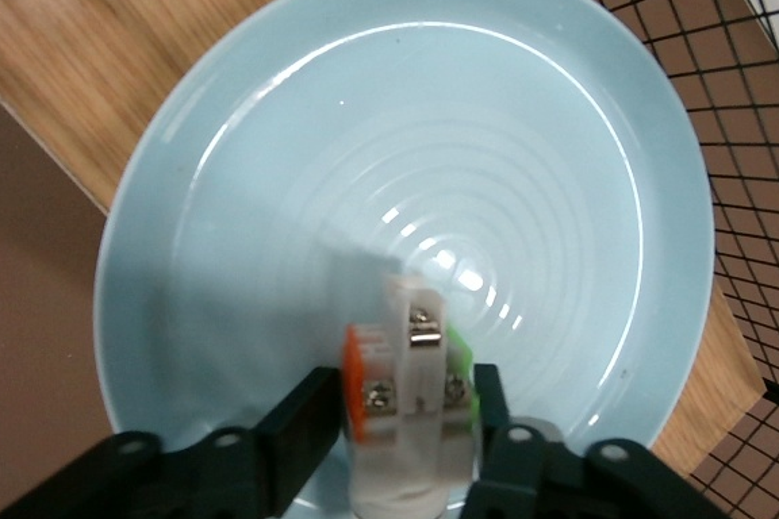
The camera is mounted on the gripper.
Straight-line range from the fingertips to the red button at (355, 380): 4.6 centimetres.
